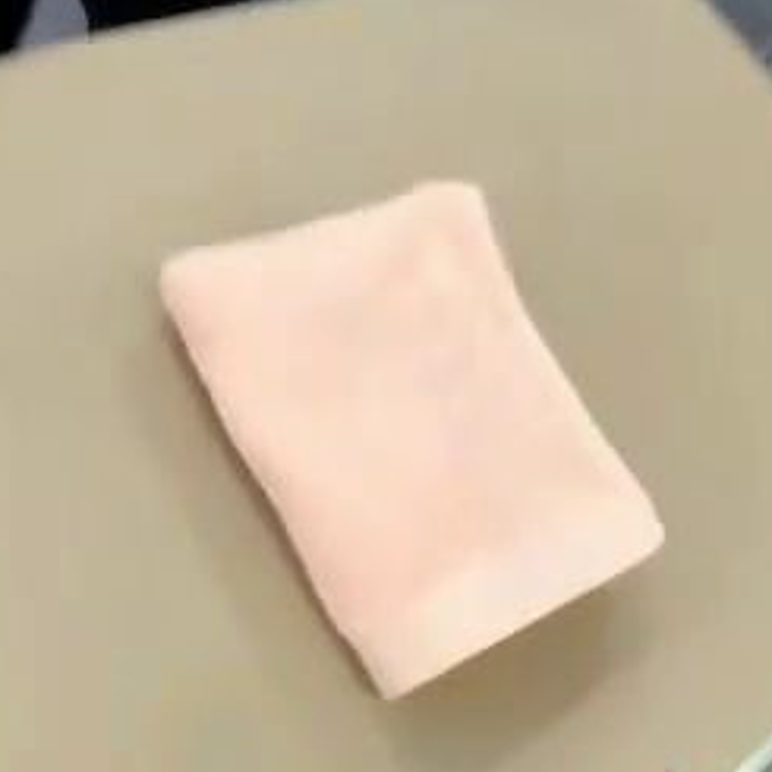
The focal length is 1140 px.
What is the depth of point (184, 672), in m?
0.544
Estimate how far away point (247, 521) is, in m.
0.587
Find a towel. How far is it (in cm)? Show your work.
Location: (449, 489)
Edge pixels: (303, 224), (527, 626)
Size in pixels = √((527 − 303)² + (626 − 224)²) = 460 px
Physical size ≈ 24.2 cm
Distance = focal length × physical size / size in pixels = 1140 × 24.2 / 460 = 60.0 cm
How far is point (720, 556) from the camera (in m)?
0.699
